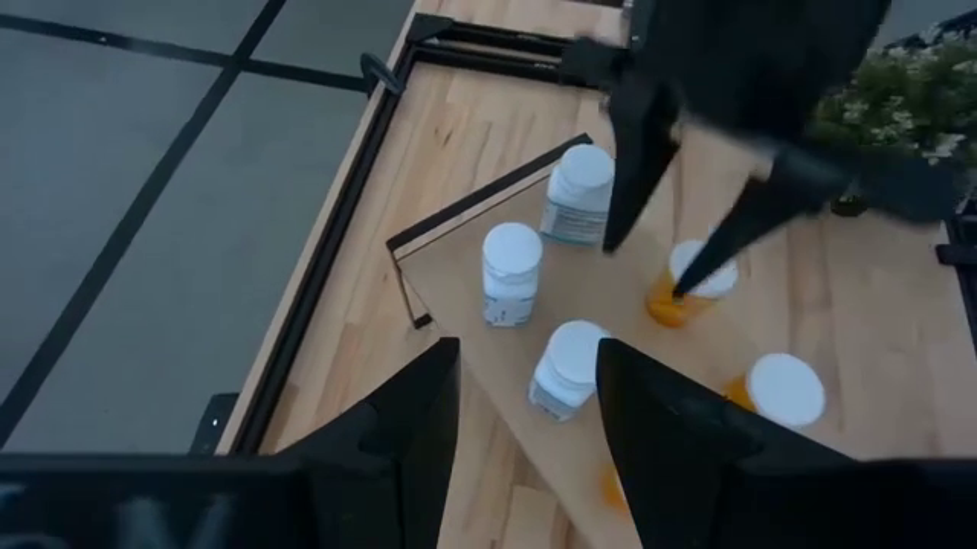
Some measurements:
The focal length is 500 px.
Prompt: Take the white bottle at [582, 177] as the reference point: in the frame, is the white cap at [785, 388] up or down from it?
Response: Down.

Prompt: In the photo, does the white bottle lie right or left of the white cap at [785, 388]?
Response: Left.

